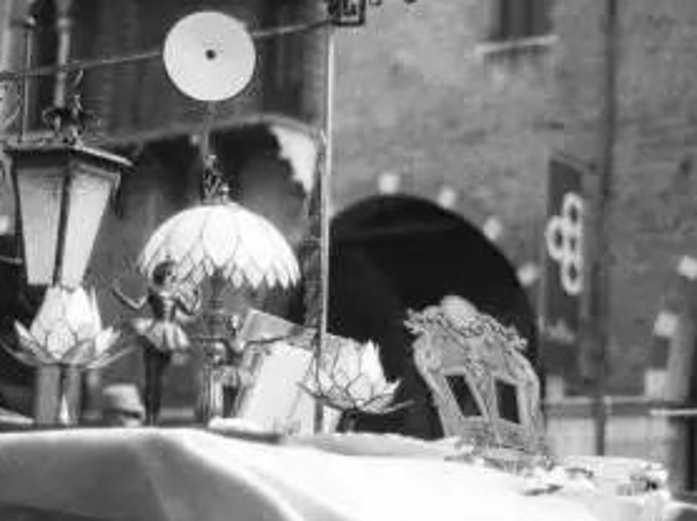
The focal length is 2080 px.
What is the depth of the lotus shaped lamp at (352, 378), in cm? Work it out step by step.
Edge pixels: (304, 383), (399, 383)
Real span ~ 30.8 cm
Apparent span = 399 - 304 = 95 px
Depth = focal length * real span / apparent span = 2080 * 30.8 / 95 = 674.4 cm
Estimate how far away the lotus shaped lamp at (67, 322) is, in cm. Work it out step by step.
Edge pixels: (14, 331), (119, 331)
Real span ~ 31.7 cm
Apparent span = 119 - 14 = 105 px
Depth = focal length * real span / apparent span = 2080 * 31.7 / 105 = 628.0 cm
